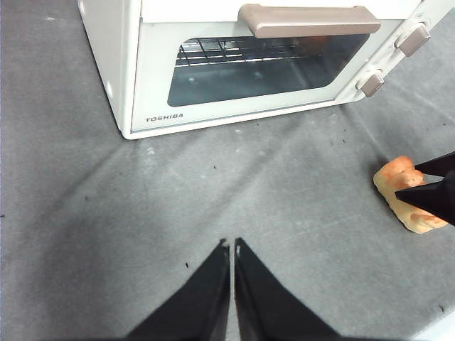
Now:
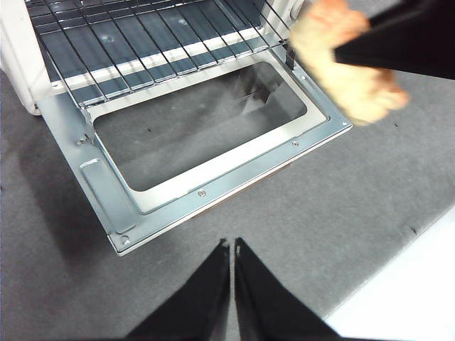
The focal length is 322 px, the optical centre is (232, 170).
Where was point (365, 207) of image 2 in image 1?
[399, 277]
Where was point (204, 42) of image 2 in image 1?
[276, 98]
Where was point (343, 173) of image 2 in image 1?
[382, 240]
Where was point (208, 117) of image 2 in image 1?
[267, 164]
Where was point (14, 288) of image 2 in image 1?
[83, 292]
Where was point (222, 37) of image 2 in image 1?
[292, 96]
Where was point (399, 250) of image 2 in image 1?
[426, 325]
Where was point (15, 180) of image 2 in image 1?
[99, 193]
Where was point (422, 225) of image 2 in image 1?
[450, 305]
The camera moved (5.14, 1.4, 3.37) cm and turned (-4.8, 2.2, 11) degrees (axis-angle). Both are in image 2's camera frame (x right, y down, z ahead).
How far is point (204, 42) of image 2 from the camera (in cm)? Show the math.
Same point in image 1: (276, 98)
Lens distortion: small
Corrected for the turn = (276, 98) rotated by (4.8, -2.2, -11) degrees = (247, 63)
Shift in x = 247 - 204 = 43 px
Pixels from centre = 247 - 232 = 15 px
Depth = (focal length · move right - pixels from centre · move ahead) / shift = (322 · 5.14 - 15 · 3.37) / 43 = (1655.08 - 50.55) / 43 = 1604.53 / 43 = 37.3 cm
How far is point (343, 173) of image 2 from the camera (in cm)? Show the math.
Same point in image 1: (382, 240)
Lens distortion: small
Corrected for the turn = (382, 240) rotated by (4.8, -2.2, -11) degrees = (373, 184)
Shift in x = 373 - 343 = 30 px
Pixels from centre = 373 - 232 = 141 px
Depth = (focal length · move right - pixels from centre · move ahead) / shift = (322 · 5.14 - 141 · 3.37) / 30 = (1655.08 - 475.17) / 30 = 1179.91 / 30 = 39.3 cm
